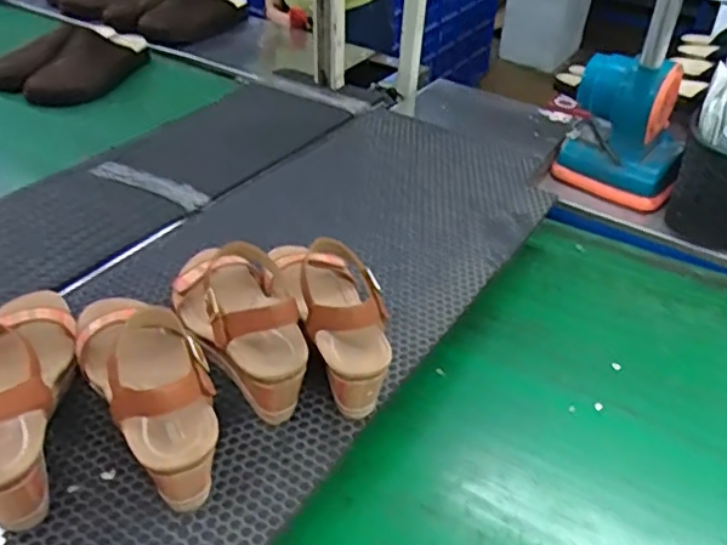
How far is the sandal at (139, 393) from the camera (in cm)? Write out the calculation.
Endpoints: (86, 306), (205, 502)
Real span: about 19.9 cm
Apparent span = sqrt((205 - 86)^2 + (502 - 306)^2) = 229 px
Focal length: about 680 px
Distance = focal length * real span / apparent span = 680 * 19.9 / 229 = 59.1 cm
